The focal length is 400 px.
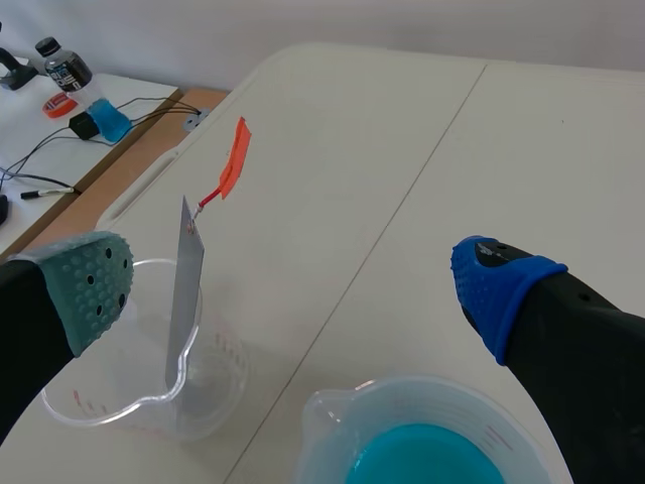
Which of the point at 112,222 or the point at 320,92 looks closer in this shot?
the point at 112,222

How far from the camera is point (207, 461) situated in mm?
241

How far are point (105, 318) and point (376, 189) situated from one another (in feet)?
0.844

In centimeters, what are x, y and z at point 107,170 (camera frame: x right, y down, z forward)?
(-48.2, -15.0, 85.1)

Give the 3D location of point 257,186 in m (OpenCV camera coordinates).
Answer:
(-0.067, -0.051, 0.371)

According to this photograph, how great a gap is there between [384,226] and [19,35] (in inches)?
61.29

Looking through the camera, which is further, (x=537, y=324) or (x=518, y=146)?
(x=518, y=146)

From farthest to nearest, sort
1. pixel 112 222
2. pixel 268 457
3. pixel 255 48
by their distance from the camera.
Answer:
pixel 255 48, pixel 112 222, pixel 268 457

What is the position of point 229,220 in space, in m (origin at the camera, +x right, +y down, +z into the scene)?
(-0.089, -0.018, 0.355)

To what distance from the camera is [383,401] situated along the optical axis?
0.166 meters

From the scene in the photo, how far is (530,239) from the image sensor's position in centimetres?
26.9

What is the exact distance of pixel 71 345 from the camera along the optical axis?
0.089 meters

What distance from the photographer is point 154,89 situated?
0.981 meters

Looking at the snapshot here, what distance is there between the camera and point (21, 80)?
1233 mm

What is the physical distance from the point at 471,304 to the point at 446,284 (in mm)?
170

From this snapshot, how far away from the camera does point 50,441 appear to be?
0.908 feet

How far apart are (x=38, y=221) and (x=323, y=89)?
27.56 inches

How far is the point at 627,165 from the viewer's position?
0.923ft

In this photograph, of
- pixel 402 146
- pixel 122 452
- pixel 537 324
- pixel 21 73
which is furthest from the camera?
pixel 21 73

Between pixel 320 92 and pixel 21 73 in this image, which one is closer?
pixel 320 92

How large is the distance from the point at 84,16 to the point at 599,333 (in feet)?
4.109

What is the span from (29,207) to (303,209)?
2.570 ft

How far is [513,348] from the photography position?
0.296 ft
